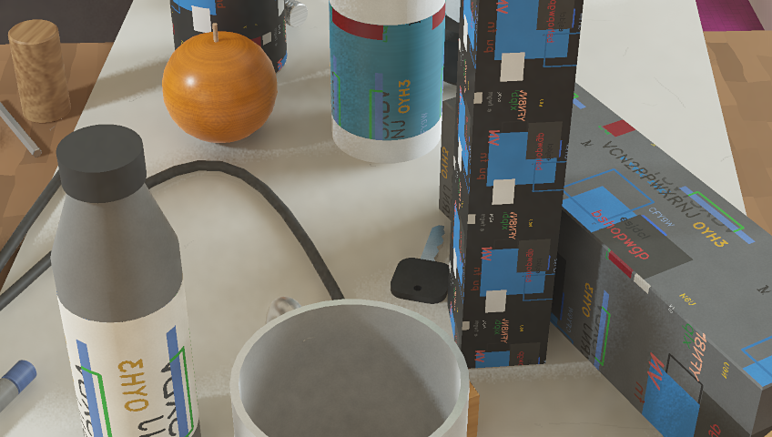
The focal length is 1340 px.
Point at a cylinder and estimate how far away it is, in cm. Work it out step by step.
Location: (39, 70)
Opposite edges: (30, 20), (50, 122)
Apparent span = √((50 − 30)² + (122 − 20)²) = 104 px
Actual span ≈ 5.7 cm
Distance = focal length × actual span / apparent span = 1340 × 5.7 / 104 = 73.4 cm
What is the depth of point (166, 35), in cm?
83.1
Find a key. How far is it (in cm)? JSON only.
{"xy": [423, 273], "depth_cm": 64.4}
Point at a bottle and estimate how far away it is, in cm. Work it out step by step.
Location: (121, 292)
Opposite edges: (56, 292), (182, 276)
Apparent span = √((182 − 56)² + (292 − 276)²) = 127 px
Actual span ≈ 4.6 cm
Distance = focal length × actual span / apparent span = 1340 × 4.6 / 127 = 48.5 cm
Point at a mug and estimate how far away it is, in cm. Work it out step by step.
Location: (349, 373)
Opposite edges: (233, 366), (466, 366)
Apparent span = 466 − 233 = 233 px
Actual span ≈ 8.1 cm
Distance = focal length × actual span / apparent span = 1340 × 8.1 / 233 = 46.6 cm
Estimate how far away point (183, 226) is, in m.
0.678
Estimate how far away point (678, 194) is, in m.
0.589
